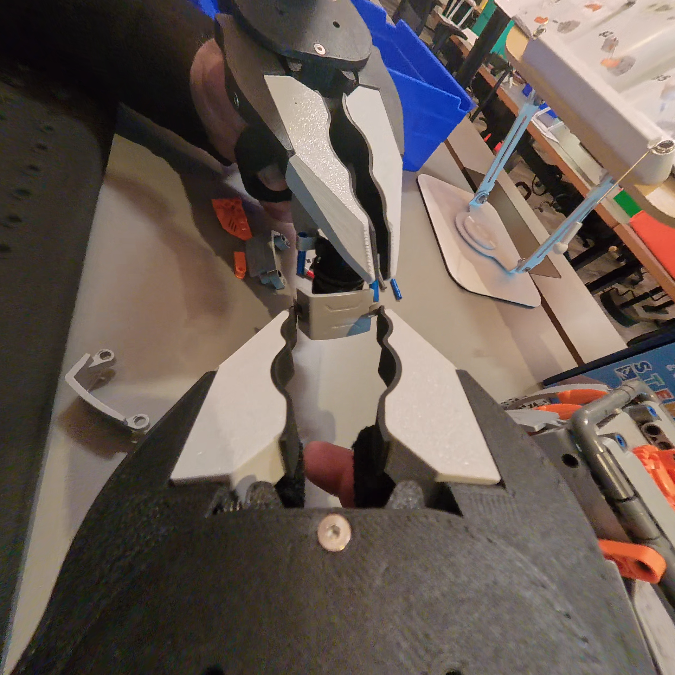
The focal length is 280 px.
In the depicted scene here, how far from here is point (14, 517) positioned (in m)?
0.111

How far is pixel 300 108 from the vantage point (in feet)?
0.427

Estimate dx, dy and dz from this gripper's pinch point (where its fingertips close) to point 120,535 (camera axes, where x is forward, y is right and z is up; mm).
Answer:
(-100, -40, -51)

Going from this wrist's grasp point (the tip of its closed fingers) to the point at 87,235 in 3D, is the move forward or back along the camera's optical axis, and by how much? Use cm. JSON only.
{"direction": "forward", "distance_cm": 3.1}

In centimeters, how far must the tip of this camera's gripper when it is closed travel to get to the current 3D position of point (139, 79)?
22.5

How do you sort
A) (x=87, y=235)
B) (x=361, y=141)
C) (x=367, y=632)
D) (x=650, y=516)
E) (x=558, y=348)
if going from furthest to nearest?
(x=558, y=348)
(x=87, y=235)
(x=361, y=141)
(x=650, y=516)
(x=367, y=632)

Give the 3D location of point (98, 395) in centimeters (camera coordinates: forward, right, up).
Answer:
(15.1, -12.7, -3.1)

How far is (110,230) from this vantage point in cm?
19.6

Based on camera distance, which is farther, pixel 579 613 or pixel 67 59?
pixel 67 59

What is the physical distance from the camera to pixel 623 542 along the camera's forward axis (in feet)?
0.337

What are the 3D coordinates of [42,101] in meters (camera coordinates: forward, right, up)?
(0.199, -0.207, 0.166)

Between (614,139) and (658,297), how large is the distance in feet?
13.296

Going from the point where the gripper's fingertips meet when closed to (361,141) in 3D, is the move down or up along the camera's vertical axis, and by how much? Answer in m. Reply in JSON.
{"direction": "up", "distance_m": 0.084}

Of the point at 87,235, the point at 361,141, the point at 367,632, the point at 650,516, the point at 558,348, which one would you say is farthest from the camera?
the point at 558,348

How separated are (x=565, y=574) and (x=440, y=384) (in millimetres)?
47

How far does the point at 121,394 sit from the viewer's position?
15.5 centimetres

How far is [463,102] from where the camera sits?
1.209 feet

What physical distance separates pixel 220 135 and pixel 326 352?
0.544ft

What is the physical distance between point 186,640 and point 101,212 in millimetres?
252

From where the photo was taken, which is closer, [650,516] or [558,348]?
[650,516]

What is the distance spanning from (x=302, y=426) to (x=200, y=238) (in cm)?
16.5

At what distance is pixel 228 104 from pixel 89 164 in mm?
115

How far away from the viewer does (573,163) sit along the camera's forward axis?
149.5 centimetres

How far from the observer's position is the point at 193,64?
17.6cm

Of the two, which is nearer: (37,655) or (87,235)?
(37,655)

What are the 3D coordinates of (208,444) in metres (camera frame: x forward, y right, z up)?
(0.068, -0.031, -0.026)

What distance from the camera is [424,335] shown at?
0.900 feet
